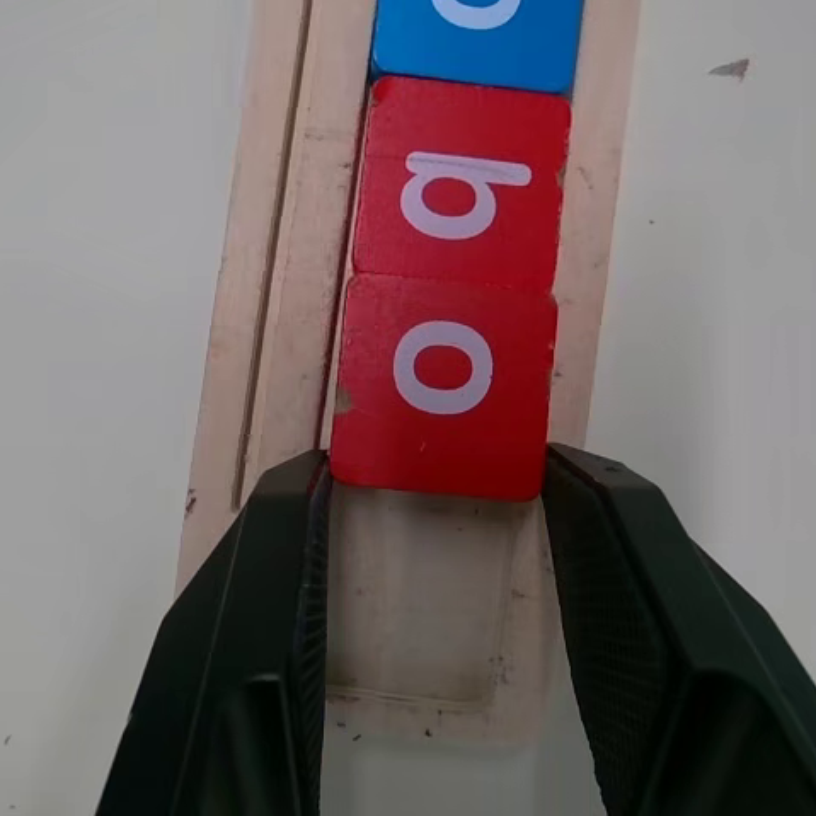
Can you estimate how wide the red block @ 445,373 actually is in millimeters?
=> 29 mm
